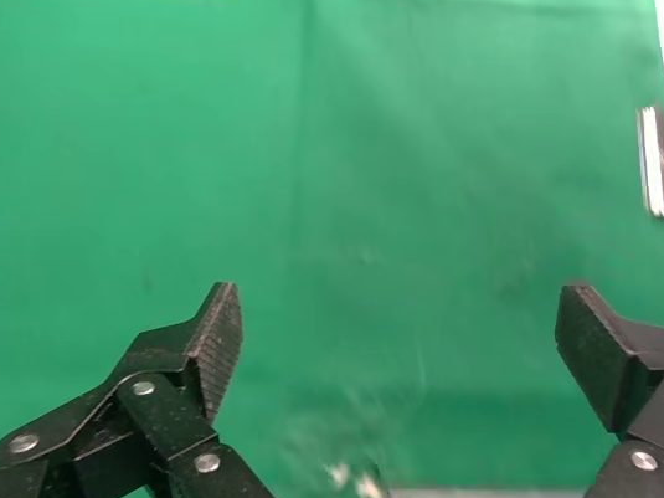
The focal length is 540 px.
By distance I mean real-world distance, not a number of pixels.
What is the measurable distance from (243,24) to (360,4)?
0.257ft

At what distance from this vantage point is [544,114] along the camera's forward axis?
346 millimetres

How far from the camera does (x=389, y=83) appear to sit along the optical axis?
1.138ft

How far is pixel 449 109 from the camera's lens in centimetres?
34.3

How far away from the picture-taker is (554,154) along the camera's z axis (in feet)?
1.105

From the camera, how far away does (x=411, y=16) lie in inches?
14.37

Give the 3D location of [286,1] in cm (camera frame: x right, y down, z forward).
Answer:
(-2.9, -16.1, 36.2)

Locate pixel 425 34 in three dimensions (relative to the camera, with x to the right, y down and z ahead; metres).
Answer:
(0.062, -0.143, 0.362)

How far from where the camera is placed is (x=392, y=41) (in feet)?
1.175

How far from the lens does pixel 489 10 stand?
370mm

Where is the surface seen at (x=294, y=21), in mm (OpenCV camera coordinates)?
(-23, -146, 357)

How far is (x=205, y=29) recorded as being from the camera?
349 mm

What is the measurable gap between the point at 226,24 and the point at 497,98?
0.587 ft

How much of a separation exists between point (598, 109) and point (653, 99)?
0.138ft

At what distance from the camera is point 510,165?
332 mm
